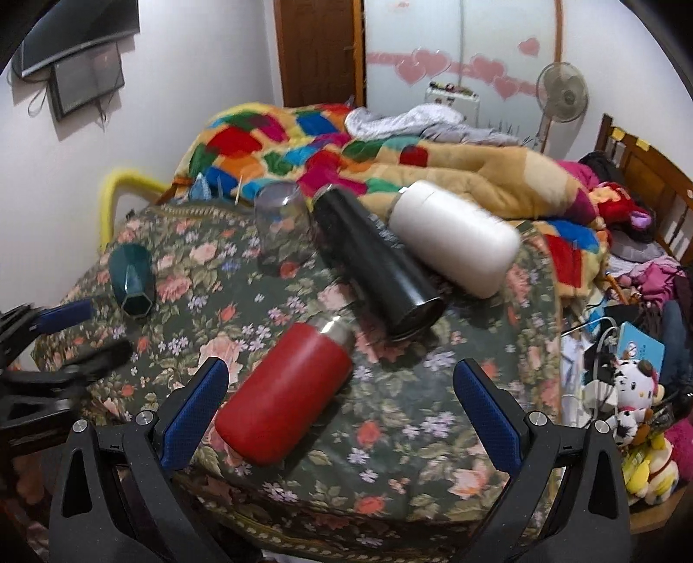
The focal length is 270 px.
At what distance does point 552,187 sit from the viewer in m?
0.447

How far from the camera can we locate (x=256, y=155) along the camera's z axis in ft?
2.246

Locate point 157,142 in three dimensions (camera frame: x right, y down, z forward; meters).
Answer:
(-1.060, -0.844, 1.138)

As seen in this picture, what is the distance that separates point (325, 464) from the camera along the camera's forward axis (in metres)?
0.181

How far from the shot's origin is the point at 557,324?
290mm

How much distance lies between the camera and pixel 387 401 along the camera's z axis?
21.2 centimetres

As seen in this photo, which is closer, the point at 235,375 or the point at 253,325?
the point at 235,375

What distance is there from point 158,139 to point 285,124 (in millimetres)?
966

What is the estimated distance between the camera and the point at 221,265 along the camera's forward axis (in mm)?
331

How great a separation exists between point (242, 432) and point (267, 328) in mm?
130

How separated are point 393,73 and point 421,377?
6.937 ft

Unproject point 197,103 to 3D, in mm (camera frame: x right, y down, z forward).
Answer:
(-971, -1262, 1339)

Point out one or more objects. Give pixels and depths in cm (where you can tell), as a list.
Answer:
- clear glass [281,228]
- yellow rail [117,186]: 94.0 cm
- teal cup [130,277]: 26.0 cm
- floral cloth [432,416]: 19.9 cm
- white flask [452,247]: 24.0 cm
- black flask [376,262]: 23.5 cm

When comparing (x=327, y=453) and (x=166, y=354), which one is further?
(x=166, y=354)

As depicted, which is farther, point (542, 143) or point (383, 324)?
point (542, 143)

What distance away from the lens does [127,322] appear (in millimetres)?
282

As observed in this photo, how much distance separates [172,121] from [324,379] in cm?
180.4

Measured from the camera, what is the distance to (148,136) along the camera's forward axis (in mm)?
1052
